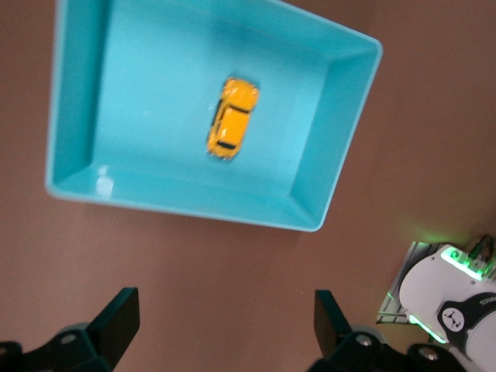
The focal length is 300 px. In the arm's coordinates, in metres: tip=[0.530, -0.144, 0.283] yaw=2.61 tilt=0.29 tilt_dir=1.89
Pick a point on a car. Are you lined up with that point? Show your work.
Car: at (232, 118)
Spot straight below the gripper: (196, 171)
Offset right in the image ~ 0.047 m
Offset up in the image ~ 0.075 m
Image right, in the arm's axes = (cos(yaw), sin(yaw)) = (cos(2.61), sin(2.61)) = (-0.862, 0.507)
Image up, in the arm's axes = (-sin(yaw), cos(yaw)) = (-0.507, -0.862)
Move = offset right * image right + offset up * image up = 0.047 * (-0.862, 0.507) + 0.075 * (-0.507, -0.862) = (-0.079, -0.041) m
Target = tip + move = (0.530, -0.144) + (-0.079, -0.041) = (0.451, -0.185) m
Length of the move = sqrt((-0.079)**2 + (-0.041)**2) = 0.089 m
Lined up (within 0.02 m)? 0.089 >= 0.02, so no
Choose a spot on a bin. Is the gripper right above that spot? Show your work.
Bin: at (342, 148)
Spot straight below the gripper: (196, 171)
Offset right in the image ~ 0.179 m
Offset up in the image ~ 0.037 m
Image right, in the arm's axes = (cos(yaw), sin(yaw)) = (cos(2.61), sin(2.61)) = (-0.862, 0.507)
Image up, in the arm's axes = (-sin(yaw), cos(yaw)) = (-0.507, -0.862)
Move = offset right * image right + offset up * image up = 0.179 * (-0.862, 0.507) + 0.037 * (-0.507, -0.862) = (-0.173, 0.059) m
Target = tip + move = (0.530, -0.144) + (-0.173, 0.059) = (0.357, -0.085) m
Length of the move = sqrt((-0.173)**2 + 0.059**2) = 0.183 m
Lined up (within 0.02 m)? 0.183 >= 0.02, so no
